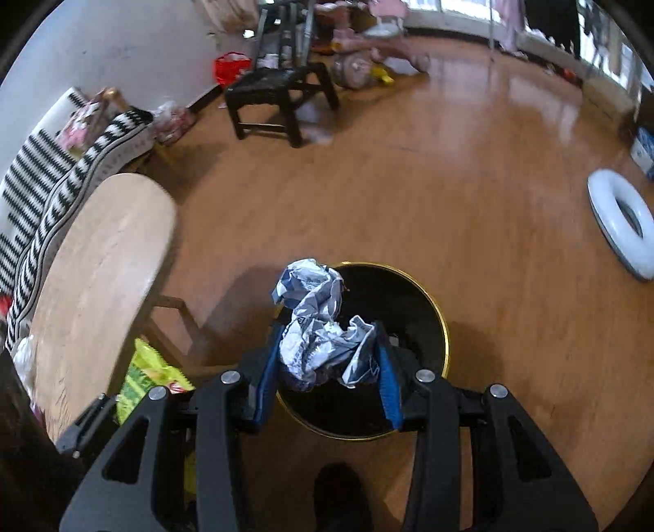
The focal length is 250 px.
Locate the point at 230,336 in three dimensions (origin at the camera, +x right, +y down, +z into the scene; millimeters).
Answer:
(-263, 183, 622)

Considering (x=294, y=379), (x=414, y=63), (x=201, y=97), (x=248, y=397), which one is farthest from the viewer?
(x=201, y=97)

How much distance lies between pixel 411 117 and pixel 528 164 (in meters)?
0.52

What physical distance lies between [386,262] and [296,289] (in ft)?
1.71

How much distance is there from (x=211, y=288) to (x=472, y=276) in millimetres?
733

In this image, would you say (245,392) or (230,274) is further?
(230,274)

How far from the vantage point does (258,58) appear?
94.2 cm

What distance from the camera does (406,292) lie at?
1.116ft

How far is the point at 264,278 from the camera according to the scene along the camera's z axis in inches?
26.64

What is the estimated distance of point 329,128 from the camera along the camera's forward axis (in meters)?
0.94

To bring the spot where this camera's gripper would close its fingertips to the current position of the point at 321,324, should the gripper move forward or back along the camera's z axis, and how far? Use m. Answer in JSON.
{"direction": "back", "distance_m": 0.028}

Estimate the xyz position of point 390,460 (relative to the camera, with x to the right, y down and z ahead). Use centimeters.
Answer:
(13.6, 41.7, 41.3)

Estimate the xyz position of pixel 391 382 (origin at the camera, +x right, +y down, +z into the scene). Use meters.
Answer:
(0.021, 0.039, 0.077)

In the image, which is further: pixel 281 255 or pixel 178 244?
pixel 281 255

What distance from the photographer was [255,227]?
2.521 feet

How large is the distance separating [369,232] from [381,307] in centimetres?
31.9

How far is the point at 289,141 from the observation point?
35.82 inches

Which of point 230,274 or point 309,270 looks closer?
point 309,270

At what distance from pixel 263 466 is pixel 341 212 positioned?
0.72 meters

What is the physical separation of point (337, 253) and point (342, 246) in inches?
1.04

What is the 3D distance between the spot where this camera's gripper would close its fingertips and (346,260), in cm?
52.2

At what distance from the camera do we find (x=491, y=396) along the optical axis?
0.197 feet

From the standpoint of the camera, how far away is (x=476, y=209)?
2.068ft

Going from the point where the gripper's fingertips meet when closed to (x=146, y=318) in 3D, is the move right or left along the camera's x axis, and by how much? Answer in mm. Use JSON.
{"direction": "left", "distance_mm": 170}

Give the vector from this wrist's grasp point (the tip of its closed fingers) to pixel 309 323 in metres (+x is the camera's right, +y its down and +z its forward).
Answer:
(-0.009, -0.014, -0.028)

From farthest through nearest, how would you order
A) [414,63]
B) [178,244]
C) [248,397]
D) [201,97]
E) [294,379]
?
[201,97]
[414,63]
[178,244]
[294,379]
[248,397]

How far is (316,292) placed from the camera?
11.3cm
